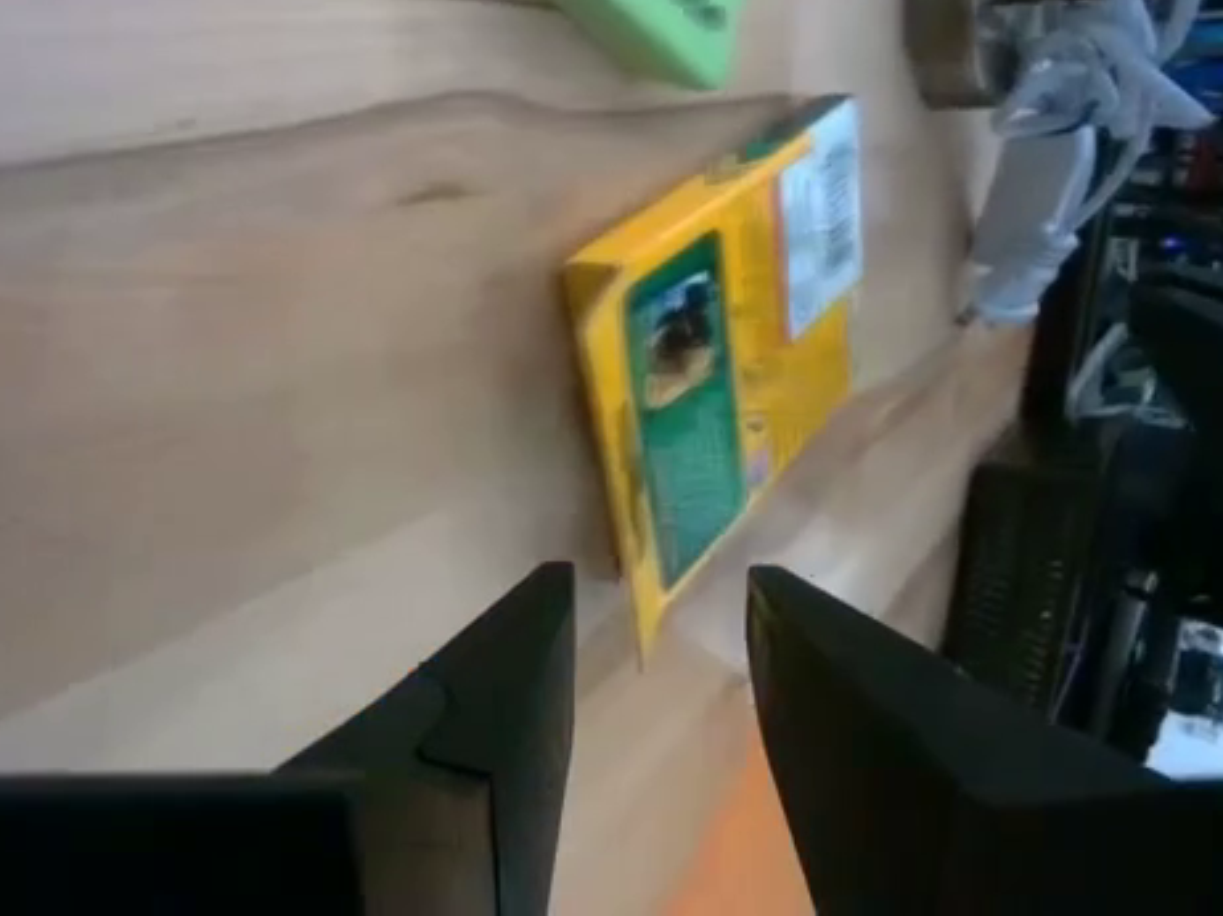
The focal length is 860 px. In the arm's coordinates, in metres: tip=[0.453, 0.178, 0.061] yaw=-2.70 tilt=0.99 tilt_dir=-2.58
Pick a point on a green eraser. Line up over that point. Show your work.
Green eraser: pixel (657, 6)
Going straight down, the gripper lands at: (442, 539)
Error right in the picture ≈ 0.032 m
Error up in the picture ≈ 0.077 m
Picture right, in the arm's axes = (cos(yaw), sin(yaw)) = (cos(-2.70), sin(-2.70)) = (-0.904, -0.427)
Picture up, in the arm's axes = (-sin(yaw), cos(yaw)) = (0.427, -0.904)
Move = error right × picture right + error up × picture up = 0.032 × (-0.904, -0.427) + 0.077 × (0.427, -0.904) = (0.004, -0.083) m
New position = tip + move = (0.453, 0.178) + (0.004, -0.083) = (0.457, 0.095) m
Length of the move = √(0.004² + (-0.083)²) = 0.083 m
Lined up to begin with (within 0.02 m)? 0.083 ≥ 0.02, so no
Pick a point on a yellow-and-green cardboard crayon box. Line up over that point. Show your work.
Yellow-and-green cardboard crayon box: pixel (710, 289)
Going straight down, the gripper lands at: (442, 539)
Error right in the picture ≈ 0.054 m
Error up in the picture ≈ 0.034 m
Picture right, in the arm's axes = (cos(yaw), sin(yaw)) = (cos(-2.70), sin(-2.70)) = (-0.904, -0.427)
Picture up, in the arm's axes = (-sin(yaw), cos(yaw)) = (0.427, -0.904)
Move = error right × picture right + error up × picture up = 0.054 × (-0.904, -0.427) + 0.034 × (0.427, -0.904) = (-0.034, -0.054) m
New position = tip + move = (0.453, 0.178) + (-0.034, -0.054) = (0.419, 0.124) m
Length of the move = √((-0.034)² + (-0.054)²) = 0.064 m
Lined up to begin with (within 0.02 m)? 0.064 ≥ 0.02, so no
